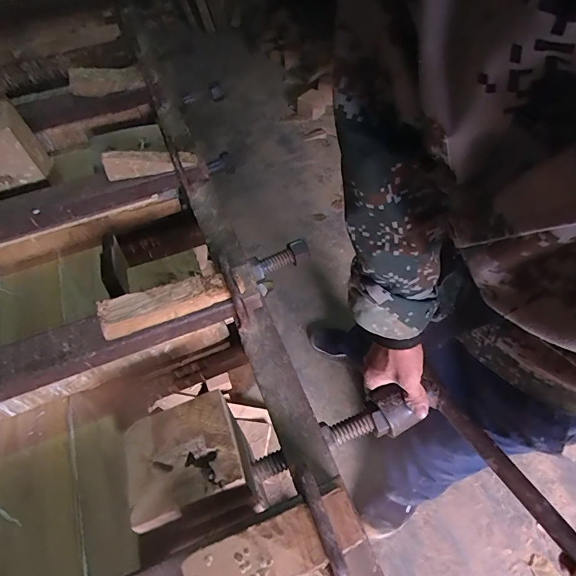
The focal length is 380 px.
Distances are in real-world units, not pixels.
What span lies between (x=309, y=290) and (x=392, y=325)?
1.055 m

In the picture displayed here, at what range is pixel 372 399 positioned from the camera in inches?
20.71

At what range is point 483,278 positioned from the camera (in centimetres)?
28.8

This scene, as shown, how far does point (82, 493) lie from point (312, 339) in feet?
2.999

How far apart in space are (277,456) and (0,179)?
678mm

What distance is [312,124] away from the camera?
2.085m

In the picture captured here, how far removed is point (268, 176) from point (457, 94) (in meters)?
1.749

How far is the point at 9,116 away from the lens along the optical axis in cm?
64.5

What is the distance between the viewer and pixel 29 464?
20.10 inches

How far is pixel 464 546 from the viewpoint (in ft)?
3.285

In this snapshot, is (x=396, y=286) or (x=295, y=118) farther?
(x=295, y=118)

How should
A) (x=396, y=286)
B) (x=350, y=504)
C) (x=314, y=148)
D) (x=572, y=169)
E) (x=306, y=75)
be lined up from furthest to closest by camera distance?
(x=306, y=75), (x=314, y=148), (x=396, y=286), (x=350, y=504), (x=572, y=169)

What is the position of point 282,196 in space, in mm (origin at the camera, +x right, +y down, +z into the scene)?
(-28, -435, 1822)

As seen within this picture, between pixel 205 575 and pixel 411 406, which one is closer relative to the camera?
pixel 205 575

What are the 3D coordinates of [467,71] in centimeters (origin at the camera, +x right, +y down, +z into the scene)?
(8.5, -10.3, 18.3)

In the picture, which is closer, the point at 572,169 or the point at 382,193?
the point at 572,169

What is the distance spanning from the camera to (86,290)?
2.224 ft

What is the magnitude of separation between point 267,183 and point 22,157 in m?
1.267

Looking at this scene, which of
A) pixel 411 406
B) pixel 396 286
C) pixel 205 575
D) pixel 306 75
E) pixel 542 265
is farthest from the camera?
pixel 306 75

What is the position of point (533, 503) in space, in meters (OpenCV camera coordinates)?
(0.290, 0.254, 0.454)

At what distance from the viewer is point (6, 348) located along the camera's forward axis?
0.492 meters

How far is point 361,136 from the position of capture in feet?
1.063

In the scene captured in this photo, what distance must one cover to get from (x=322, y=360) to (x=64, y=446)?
911 millimetres
